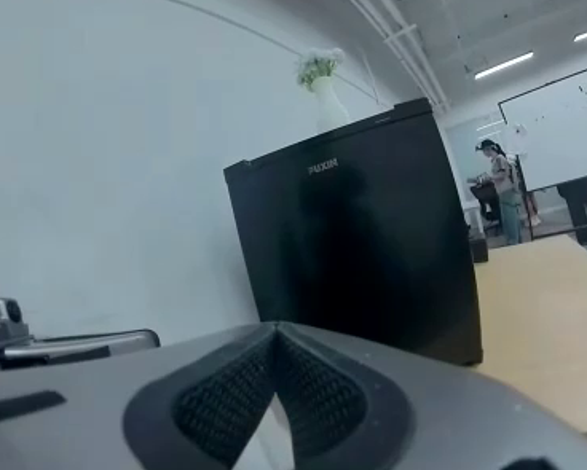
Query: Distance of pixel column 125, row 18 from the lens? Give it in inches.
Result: 21.5 in
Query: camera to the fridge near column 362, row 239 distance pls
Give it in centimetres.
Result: 40.2 cm
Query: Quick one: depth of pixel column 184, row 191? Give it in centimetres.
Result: 68.2 cm
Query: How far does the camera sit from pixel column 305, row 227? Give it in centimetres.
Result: 43.1 cm
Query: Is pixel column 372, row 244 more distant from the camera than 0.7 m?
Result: No
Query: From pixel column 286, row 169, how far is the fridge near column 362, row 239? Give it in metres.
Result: 0.183 m
